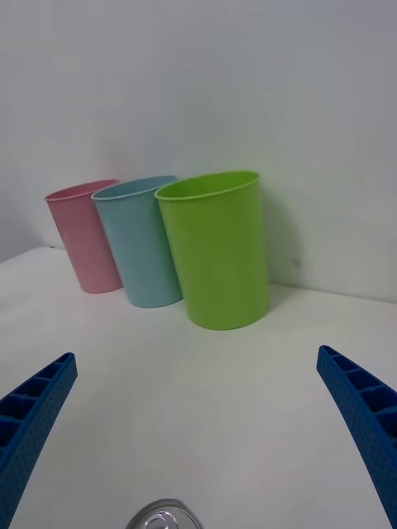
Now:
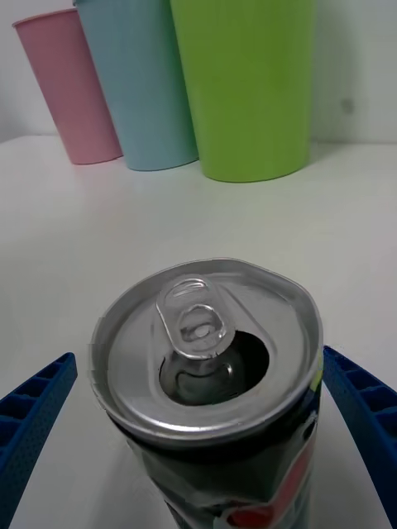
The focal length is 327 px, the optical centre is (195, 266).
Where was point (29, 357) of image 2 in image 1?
[58, 504]
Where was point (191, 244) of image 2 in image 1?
[175, 396]
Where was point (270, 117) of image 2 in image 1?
[233, 288]
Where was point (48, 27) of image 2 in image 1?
[71, 204]
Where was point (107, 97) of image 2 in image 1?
[114, 255]
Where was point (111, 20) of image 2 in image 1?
[118, 213]
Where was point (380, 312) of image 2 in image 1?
[294, 471]
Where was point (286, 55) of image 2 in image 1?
[241, 251]
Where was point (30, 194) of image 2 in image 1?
[49, 326]
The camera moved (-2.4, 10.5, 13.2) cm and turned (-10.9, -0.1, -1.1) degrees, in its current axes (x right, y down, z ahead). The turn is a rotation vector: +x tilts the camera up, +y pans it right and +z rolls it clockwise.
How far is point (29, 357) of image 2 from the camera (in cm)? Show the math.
In image 1: (58, 504)
Lens distortion: too large to triangulate
Estimated depth ≈ 21.8 cm
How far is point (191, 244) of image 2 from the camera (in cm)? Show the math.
In image 1: (175, 396)
Lens distortion: small
With the camera's turn undone = (175, 396) rotated by (10.9, 0.1, 1.1) degrees = (175, 328)
Disparity in y = 328 - 244 = 84 px
Pixels from centre = 328 - 266 = 62 px
Depth = (focal length × move down - pixels from centre × move ahead) / disparity = (327 × 10.5 - 62 × 13.2) / 84 = (3433.5 - 818.4) / 84 = 2615.1 / 84 = 31.1 cm
